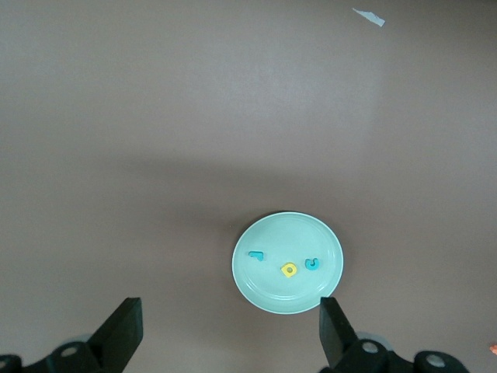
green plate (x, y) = (264,291)
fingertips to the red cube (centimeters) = no red cube in view
